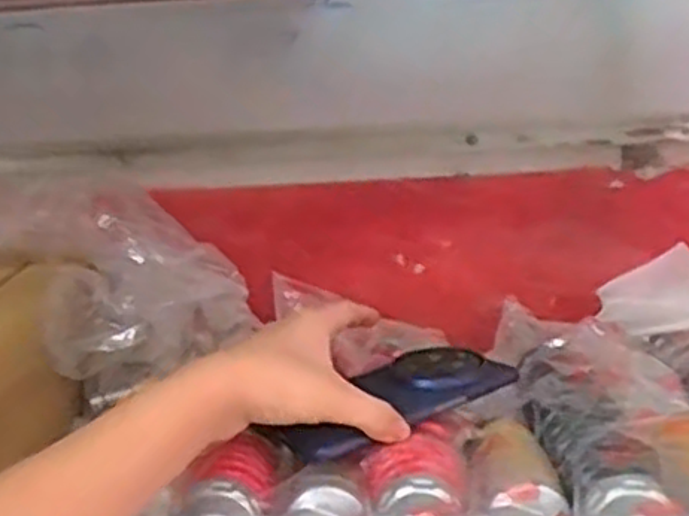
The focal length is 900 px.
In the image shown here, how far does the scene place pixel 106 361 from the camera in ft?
2.181

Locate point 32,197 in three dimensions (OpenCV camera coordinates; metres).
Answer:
(-0.249, -0.049, 0.690)

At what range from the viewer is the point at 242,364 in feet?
1.542

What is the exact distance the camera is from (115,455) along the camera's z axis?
0.403 m

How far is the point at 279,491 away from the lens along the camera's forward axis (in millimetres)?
497

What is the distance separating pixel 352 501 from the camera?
491 mm

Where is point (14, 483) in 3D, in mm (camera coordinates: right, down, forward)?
(-143, 98, 369)

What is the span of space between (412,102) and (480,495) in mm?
455

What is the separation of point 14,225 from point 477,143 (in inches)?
16.55

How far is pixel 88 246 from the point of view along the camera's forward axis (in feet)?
2.378

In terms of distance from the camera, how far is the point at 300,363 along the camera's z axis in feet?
1.630

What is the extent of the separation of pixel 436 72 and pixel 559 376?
0.341m

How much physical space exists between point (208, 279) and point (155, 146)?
0.207m

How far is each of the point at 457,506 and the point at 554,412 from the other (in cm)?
12.2

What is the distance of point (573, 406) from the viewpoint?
0.569 metres

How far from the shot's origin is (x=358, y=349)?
0.702 meters

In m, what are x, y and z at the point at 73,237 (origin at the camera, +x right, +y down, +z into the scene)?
(-0.223, -0.017, 0.717)
